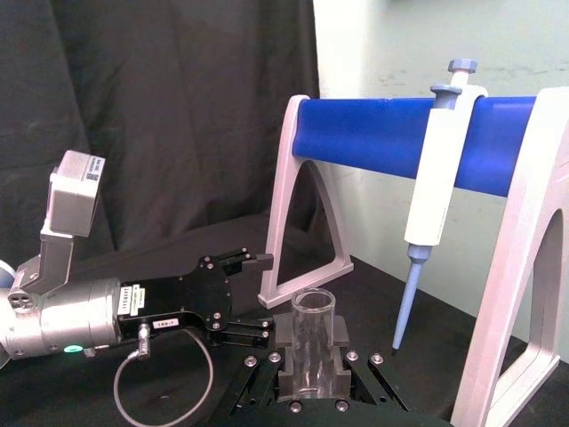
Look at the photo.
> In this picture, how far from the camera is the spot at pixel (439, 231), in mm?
~270 millimetres
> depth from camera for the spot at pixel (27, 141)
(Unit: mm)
~571 millimetres
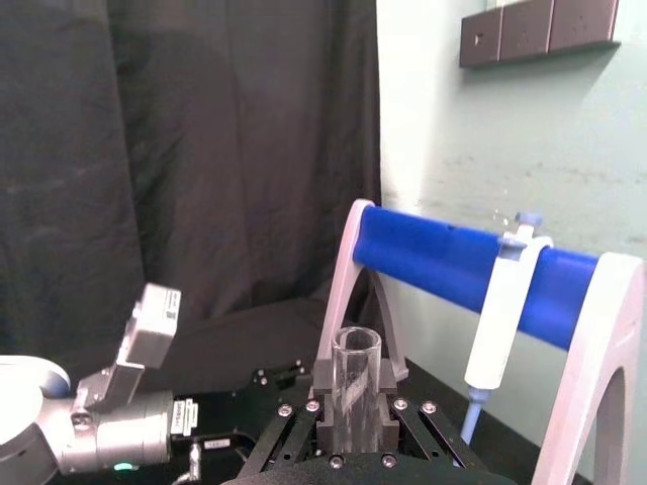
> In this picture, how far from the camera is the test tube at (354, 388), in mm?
~133 millimetres
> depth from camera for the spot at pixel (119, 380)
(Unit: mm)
~275 millimetres
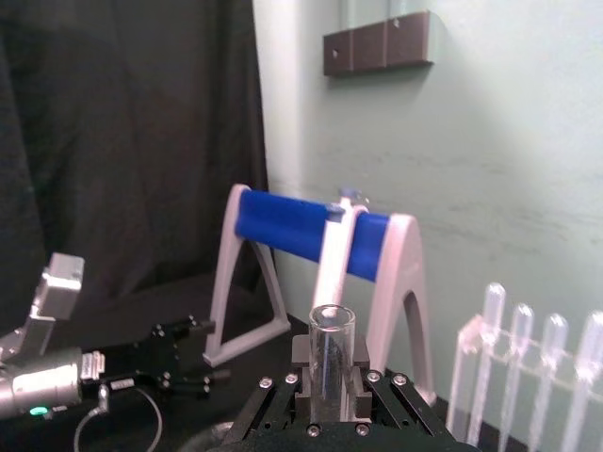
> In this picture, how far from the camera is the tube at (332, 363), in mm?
~137 millimetres
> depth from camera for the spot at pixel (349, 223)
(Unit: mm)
~388 millimetres
